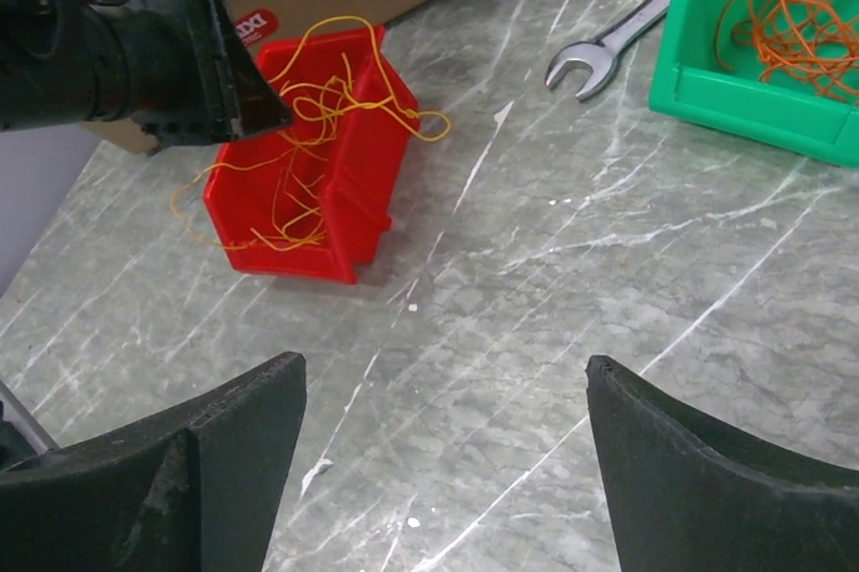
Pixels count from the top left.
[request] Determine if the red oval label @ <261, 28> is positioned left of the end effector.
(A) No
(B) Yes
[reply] B
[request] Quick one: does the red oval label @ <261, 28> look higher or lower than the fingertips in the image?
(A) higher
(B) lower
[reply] A
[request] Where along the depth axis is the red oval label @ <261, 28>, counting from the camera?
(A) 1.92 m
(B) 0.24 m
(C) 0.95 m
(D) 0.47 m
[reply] D
